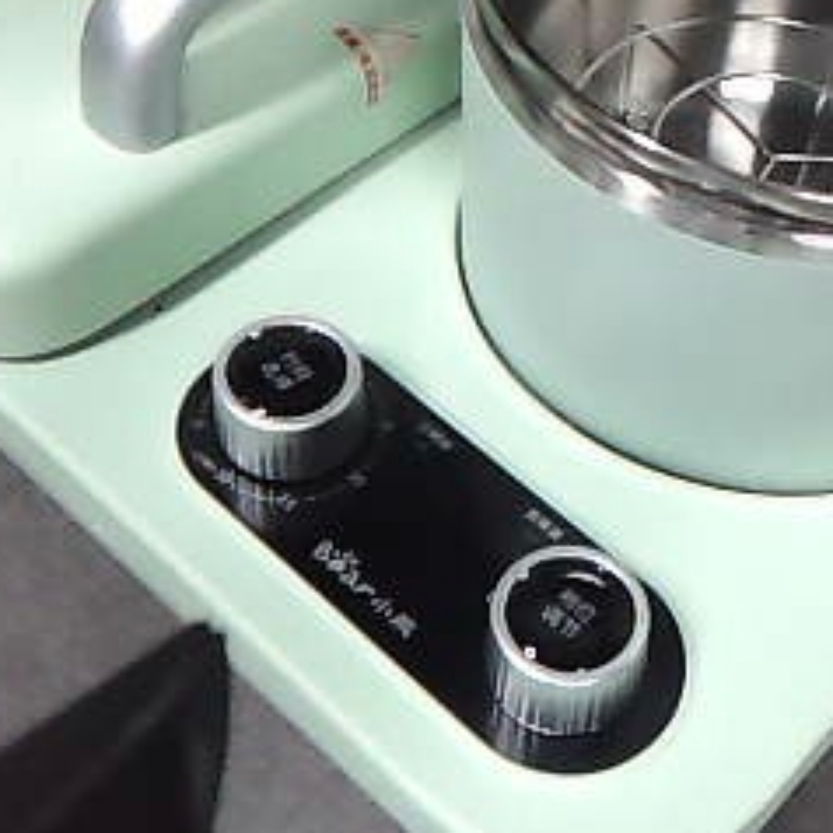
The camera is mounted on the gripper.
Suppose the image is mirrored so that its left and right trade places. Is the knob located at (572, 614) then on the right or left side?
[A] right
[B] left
[B]
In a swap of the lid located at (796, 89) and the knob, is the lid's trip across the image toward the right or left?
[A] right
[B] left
[B]
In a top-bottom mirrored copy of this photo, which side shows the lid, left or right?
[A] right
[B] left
[A]
